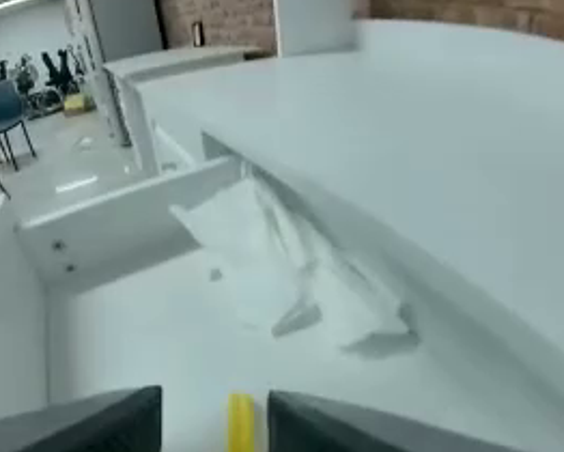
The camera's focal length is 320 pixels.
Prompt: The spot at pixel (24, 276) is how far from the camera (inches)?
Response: The spot at pixel (24, 276) sits about 9.4 in away.

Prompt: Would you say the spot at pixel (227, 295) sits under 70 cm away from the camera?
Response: yep

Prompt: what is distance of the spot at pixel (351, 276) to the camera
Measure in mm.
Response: Close to 271 mm.

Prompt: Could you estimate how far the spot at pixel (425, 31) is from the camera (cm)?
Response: Approximately 65.9 cm.

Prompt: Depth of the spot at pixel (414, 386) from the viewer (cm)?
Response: Approximately 21.6 cm.

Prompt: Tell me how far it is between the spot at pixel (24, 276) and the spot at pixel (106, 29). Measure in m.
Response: approx 2.594 m

